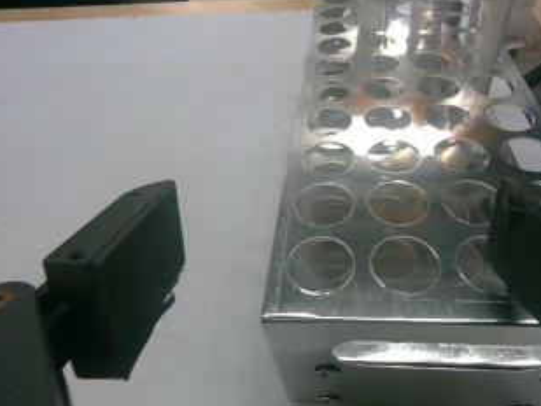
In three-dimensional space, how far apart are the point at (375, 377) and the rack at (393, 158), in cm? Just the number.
7.1

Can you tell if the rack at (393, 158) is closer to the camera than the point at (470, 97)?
Yes.

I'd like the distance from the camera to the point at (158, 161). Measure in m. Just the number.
0.278

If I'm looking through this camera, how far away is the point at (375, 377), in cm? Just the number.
10.8

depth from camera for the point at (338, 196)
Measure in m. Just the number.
0.117

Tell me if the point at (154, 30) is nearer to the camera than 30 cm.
No.

